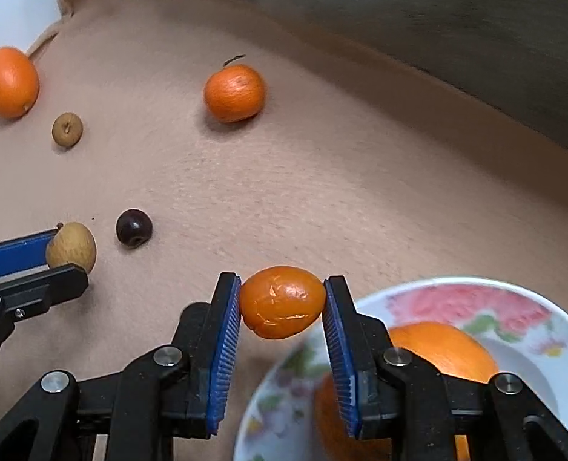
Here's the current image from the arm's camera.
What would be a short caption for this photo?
Gripper holding a small fruit
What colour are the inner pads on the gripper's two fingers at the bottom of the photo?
Blue
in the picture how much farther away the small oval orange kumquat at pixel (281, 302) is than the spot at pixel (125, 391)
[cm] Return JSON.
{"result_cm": 4.4}
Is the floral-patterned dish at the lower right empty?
No, there is round fruit in it.
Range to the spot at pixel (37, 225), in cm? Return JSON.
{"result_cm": 24.7}
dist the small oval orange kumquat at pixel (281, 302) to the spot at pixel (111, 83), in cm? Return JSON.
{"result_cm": 24.9}
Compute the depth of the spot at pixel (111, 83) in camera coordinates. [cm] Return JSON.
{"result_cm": 26.3}
